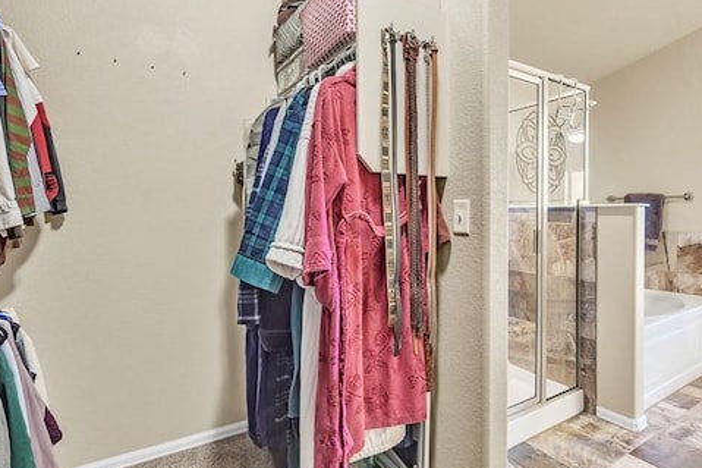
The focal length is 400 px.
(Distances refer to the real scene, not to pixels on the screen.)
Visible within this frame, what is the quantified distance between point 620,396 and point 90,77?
3.04m

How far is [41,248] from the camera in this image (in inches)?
68.6

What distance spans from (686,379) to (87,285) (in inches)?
142

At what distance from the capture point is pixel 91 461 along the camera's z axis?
1867 mm

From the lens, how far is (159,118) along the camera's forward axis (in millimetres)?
1922

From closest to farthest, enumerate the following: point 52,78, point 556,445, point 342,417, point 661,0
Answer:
point 342,417, point 52,78, point 556,445, point 661,0

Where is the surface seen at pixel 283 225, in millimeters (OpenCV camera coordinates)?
(-191, -28, 1170)

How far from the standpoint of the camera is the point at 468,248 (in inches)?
51.6

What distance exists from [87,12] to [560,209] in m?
2.60

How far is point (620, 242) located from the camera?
213 centimetres

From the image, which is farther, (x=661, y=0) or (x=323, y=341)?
(x=661, y=0)

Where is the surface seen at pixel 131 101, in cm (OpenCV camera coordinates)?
(-100, -61, 186)

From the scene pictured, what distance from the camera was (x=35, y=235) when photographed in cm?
173

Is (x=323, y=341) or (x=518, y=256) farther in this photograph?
(x=518, y=256)

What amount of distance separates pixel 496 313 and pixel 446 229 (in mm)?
313

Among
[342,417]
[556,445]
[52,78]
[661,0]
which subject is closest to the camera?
[342,417]

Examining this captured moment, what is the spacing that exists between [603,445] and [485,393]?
1.23 m

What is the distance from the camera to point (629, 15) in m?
2.86

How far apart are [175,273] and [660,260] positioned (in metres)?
3.94

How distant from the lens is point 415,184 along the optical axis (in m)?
1.26

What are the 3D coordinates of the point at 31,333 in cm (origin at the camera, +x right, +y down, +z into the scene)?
(-131, 41, 174)

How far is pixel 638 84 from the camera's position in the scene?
3.58 metres

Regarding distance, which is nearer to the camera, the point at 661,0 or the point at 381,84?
the point at 381,84
